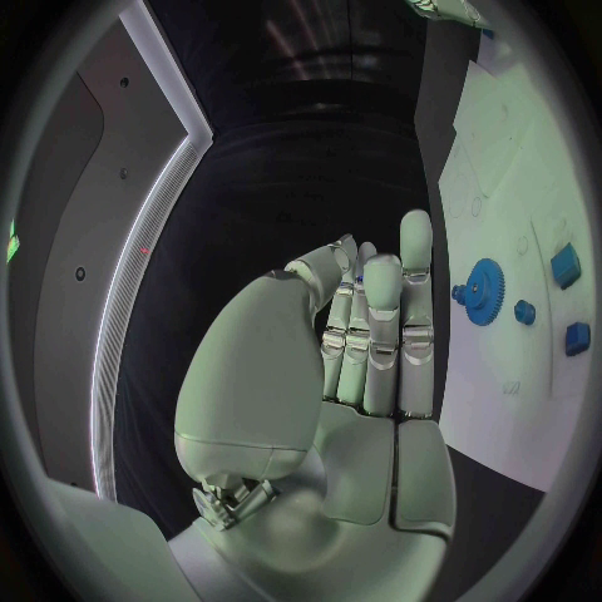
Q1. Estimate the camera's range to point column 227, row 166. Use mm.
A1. Around 1031 millimetres.

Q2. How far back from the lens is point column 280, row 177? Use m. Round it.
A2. Maybe 0.85 metres.

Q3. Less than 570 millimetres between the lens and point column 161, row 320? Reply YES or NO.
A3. NO

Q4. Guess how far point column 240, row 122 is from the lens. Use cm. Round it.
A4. The depth is 115 centimetres.

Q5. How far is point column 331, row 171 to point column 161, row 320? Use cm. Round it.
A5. They're about 120 centimetres apart.

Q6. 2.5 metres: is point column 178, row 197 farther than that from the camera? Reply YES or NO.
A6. NO

